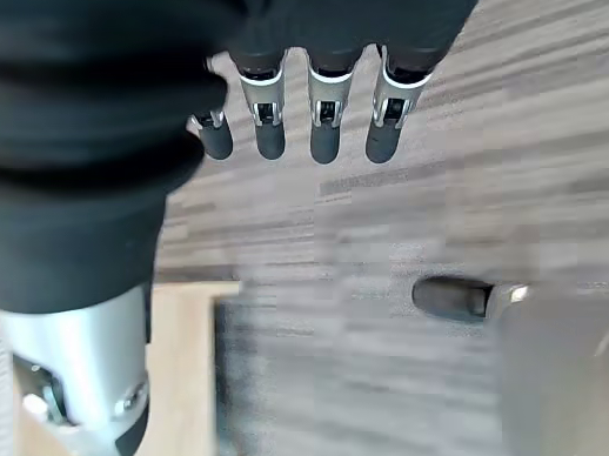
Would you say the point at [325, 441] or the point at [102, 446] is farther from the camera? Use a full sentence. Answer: Of the point at [325, 441] and the point at [102, 446], the one with the larger depth is the point at [325, 441].
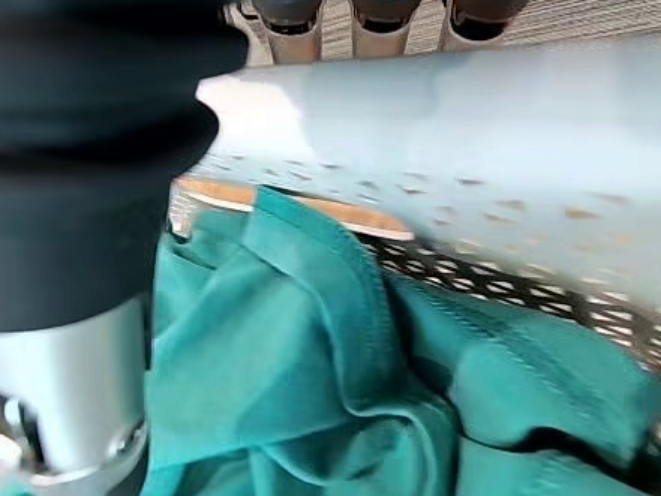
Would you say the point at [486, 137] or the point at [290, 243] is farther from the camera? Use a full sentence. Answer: Of the point at [486, 137] and the point at [290, 243], the one with the larger depth is the point at [290, 243].
